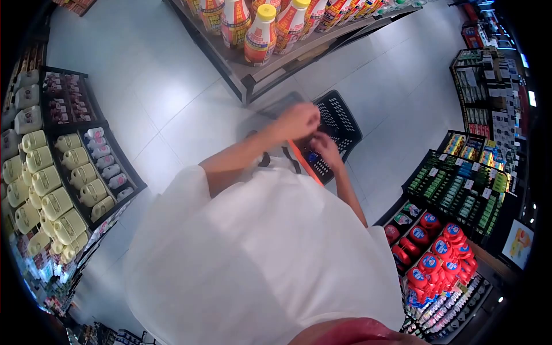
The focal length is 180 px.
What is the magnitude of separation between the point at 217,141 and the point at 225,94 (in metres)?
0.385

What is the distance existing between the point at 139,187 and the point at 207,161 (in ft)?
4.493

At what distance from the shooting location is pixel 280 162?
573 millimetres

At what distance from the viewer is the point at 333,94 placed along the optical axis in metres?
1.003

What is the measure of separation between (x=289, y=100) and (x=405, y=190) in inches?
70.03

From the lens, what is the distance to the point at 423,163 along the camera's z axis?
1.707 meters

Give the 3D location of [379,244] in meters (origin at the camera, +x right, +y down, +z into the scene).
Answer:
(0.236, 0.177, 0.304)

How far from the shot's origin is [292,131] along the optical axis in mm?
425

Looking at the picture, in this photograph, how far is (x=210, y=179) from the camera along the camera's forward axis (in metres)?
0.393

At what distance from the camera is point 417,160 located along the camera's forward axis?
1.729 metres

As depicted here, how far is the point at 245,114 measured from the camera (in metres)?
1.379

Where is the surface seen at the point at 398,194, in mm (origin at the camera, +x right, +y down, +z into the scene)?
(1622, 405, 1816)

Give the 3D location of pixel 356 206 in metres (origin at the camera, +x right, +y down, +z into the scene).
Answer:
(0.244, 0.127, 0.458)

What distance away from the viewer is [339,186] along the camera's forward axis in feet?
1.629

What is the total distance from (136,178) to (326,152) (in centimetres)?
155.8

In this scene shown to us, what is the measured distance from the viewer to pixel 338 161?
0.515 m

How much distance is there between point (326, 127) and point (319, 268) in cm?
130.3
